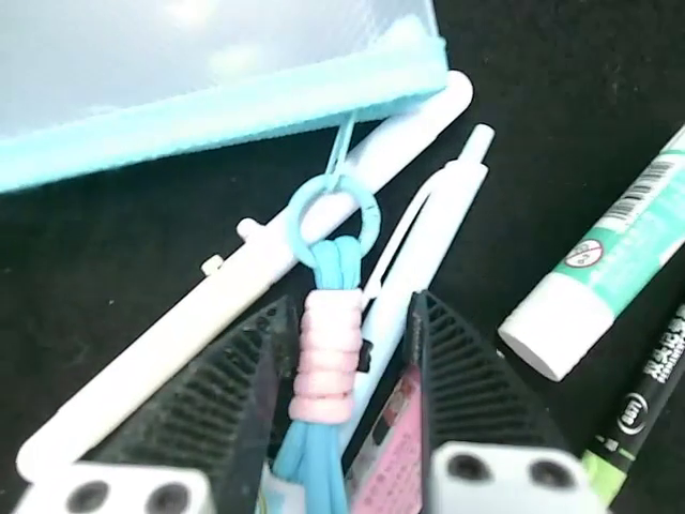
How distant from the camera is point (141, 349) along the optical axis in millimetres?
122

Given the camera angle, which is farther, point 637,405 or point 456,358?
point 637,405

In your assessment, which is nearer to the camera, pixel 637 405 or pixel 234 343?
pixel 234 343

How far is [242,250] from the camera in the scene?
0.13m

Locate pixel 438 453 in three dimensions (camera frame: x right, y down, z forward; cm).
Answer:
(1.7, 3.4, 8.1)

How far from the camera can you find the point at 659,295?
15.2 centimetres

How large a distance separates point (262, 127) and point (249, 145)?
1.8 centimetres

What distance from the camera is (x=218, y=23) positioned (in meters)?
0.13

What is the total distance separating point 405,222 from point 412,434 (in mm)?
56

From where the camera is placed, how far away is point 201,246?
0.429ft

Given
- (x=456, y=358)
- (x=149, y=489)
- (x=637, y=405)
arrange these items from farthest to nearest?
(x=637, y=405) → (x=456, y=358) → (x=149, y=489)

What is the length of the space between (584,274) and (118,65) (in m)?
0.13

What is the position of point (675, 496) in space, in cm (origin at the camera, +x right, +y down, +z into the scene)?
(11.1, 8.0, 15.6)

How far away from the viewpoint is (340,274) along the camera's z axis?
0.403 feet

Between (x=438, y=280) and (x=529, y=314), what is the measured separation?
2.7 centimetres

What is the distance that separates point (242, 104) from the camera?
11.3cm

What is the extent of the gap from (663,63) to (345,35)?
0.330 ft

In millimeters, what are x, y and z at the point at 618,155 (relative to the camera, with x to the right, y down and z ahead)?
(86, -29, 148)

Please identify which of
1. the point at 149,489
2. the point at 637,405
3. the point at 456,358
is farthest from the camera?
the point at 637,405

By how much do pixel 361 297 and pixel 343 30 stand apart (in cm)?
7.3

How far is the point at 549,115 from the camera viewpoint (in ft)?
0.48

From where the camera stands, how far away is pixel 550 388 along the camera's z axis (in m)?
0.15

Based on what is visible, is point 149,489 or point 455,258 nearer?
point 149,489
